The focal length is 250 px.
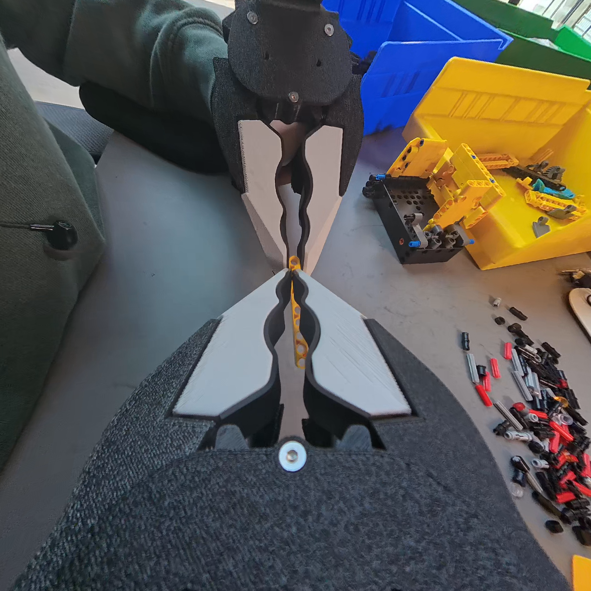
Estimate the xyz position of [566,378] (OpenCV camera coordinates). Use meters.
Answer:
(0.248, 0.076, 0.227)

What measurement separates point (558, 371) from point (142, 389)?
32.1 cm

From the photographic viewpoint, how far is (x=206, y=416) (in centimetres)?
6.3

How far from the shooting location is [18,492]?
0.404ft

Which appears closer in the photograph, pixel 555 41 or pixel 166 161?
pixel 166 161

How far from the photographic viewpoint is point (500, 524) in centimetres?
4.6

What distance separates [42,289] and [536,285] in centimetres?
43.3

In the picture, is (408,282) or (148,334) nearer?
(148,334)

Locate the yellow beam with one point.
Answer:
(297, 319)

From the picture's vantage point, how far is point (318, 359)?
7.9cm

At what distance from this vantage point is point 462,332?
22.6cm

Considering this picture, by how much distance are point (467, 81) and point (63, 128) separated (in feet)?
1.42

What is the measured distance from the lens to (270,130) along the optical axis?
0.15 m

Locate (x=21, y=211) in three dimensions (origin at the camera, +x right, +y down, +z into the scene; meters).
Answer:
(-0.139, -0.043, 0.126)

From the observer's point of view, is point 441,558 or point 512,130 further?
point 512,130

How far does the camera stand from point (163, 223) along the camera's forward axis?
213mm

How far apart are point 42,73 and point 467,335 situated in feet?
1.72

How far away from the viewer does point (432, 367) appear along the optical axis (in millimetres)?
203
